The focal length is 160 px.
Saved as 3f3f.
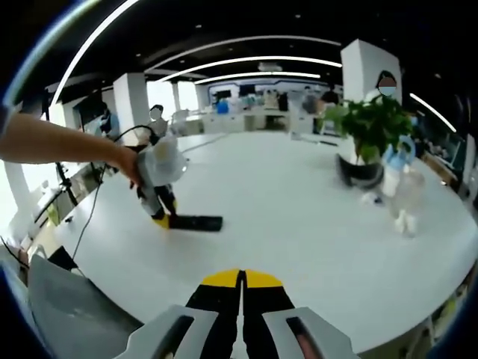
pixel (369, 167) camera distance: 387 millimetres.
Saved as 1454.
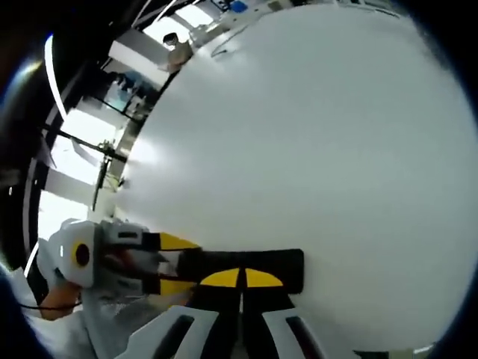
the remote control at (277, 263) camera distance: 113 millimetres.
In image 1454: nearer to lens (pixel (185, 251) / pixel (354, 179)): Pixel (354, 179).
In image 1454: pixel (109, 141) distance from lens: 2290 millimetres.
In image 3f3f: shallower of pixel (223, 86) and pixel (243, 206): Pixel (243, 206).
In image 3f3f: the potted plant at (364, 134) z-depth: 364 millimetres.
